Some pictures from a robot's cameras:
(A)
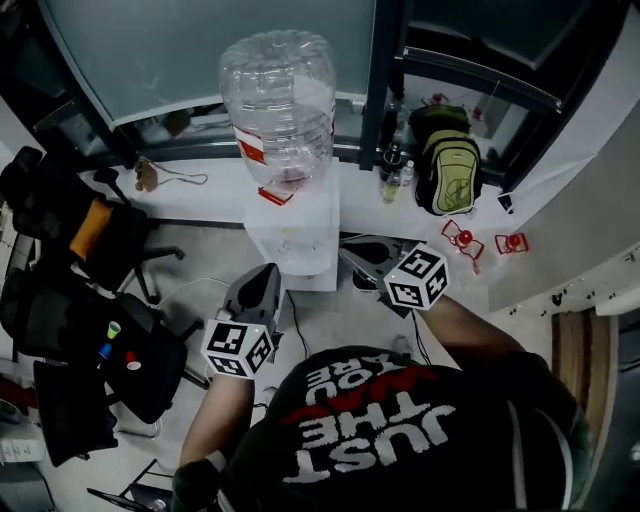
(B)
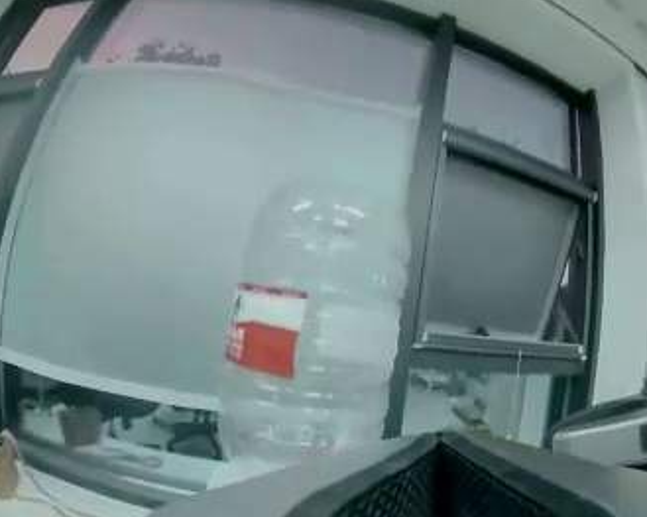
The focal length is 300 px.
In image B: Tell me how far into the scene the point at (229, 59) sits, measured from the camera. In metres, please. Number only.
1.187

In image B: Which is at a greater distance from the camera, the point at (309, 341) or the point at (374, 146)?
point at (374, 146)

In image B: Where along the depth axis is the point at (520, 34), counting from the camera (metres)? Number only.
1.036

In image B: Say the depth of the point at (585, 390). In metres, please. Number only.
0.864

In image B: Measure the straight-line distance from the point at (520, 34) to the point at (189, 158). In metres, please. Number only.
1.523

